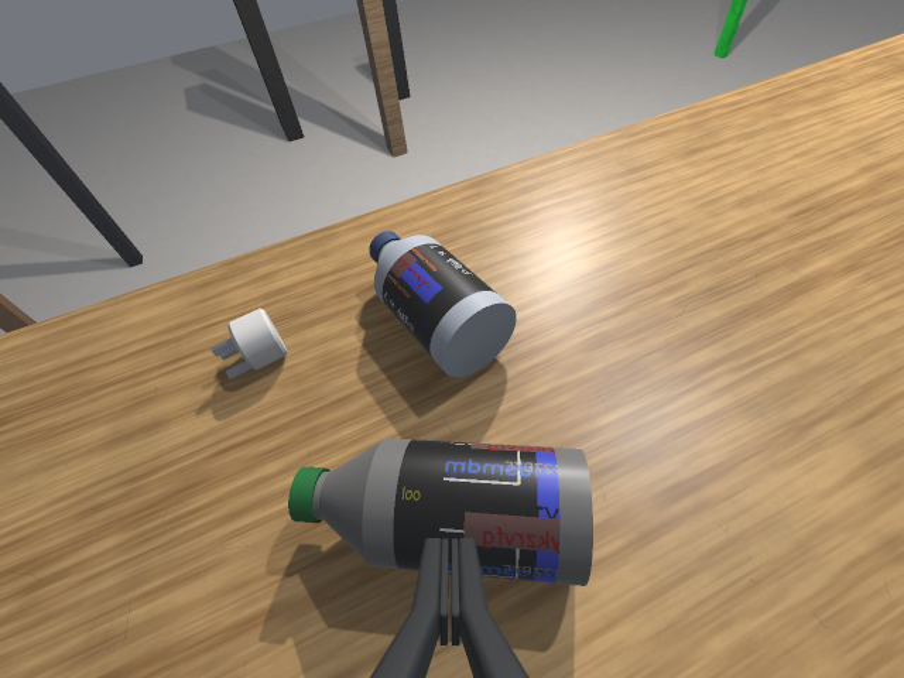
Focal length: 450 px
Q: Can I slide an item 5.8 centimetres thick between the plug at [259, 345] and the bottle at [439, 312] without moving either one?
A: Yes
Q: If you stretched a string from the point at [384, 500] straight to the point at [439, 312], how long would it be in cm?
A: 12.8 centimetres
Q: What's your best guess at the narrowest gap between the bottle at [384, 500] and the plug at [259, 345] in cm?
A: 11.4 centimetres
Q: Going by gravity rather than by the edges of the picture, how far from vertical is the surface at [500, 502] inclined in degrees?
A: 77°
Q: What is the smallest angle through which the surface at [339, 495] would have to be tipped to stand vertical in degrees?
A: 53°
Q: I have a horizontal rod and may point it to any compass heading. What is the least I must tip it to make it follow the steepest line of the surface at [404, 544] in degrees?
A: 53°
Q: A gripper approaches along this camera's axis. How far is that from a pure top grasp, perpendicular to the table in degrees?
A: 39°
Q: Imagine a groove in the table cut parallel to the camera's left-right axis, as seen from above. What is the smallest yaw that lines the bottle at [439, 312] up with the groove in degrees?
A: 54°
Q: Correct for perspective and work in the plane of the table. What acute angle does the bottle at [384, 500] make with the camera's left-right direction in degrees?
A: 6°
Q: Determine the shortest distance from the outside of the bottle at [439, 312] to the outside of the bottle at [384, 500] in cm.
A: 5.9 centimetres
